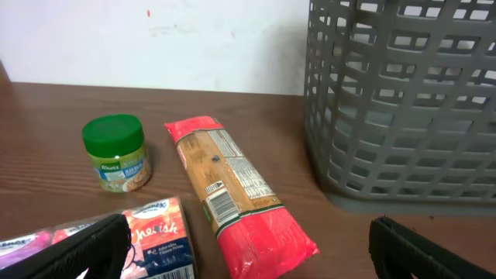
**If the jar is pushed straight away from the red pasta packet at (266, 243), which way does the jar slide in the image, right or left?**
Left.

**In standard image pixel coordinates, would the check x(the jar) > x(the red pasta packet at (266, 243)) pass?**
No.

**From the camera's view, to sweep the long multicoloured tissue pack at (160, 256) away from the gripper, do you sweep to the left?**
Yes.

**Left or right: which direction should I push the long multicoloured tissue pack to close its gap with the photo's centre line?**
Right.

